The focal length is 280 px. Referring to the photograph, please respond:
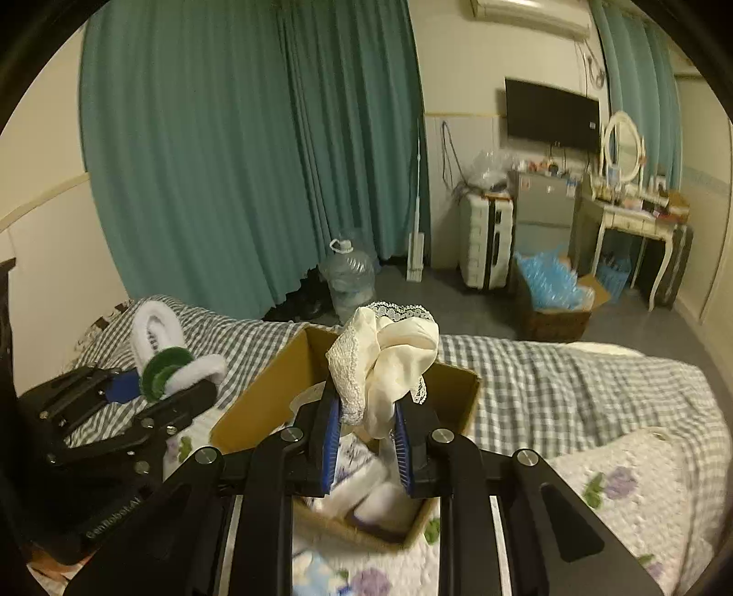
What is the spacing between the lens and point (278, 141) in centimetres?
151.6

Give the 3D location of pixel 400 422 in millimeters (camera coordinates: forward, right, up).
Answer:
(89, 11, -38)

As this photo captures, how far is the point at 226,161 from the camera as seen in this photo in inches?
44.40

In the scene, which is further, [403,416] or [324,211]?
[324,211]

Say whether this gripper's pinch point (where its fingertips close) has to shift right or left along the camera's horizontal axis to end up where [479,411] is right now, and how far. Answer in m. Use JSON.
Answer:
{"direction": "right", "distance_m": 0.147}

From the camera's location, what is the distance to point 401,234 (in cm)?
206.0

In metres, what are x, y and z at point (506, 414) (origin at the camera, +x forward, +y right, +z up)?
(0.320, 0.184, -0.140)

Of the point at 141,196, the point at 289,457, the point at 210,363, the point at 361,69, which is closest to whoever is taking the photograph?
the point at 289,457

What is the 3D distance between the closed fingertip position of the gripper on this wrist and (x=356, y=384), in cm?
2.8

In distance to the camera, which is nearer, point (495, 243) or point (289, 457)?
point (289, 457)

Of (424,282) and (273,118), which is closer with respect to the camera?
(273,118)

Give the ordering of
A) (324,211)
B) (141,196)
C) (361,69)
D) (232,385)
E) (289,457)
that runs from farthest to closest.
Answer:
(324,211), (361,69), (141,196), (232,385), (289,457)

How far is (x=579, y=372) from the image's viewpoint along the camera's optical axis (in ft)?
1.109

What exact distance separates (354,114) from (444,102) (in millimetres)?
616

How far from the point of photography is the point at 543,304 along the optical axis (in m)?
1.156

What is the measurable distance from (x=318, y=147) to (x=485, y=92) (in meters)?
1.223

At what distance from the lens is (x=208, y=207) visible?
1.081m

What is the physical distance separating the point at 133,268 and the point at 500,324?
1.742m

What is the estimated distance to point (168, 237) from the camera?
2.948 ft

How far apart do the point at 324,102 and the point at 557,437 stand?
7.025 feet

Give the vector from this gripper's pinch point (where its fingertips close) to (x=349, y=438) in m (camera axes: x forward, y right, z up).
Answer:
(0.126, -0.018, -0.091)

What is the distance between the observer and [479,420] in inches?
12.71

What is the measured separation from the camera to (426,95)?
4.674 feet

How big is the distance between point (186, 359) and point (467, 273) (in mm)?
1689

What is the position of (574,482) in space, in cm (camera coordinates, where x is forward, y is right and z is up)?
(20.9, 23.7, -19.9)

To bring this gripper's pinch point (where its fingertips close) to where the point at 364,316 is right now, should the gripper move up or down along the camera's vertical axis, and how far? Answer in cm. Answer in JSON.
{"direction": "up", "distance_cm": 3.3}

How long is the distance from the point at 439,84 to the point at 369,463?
1993 mm
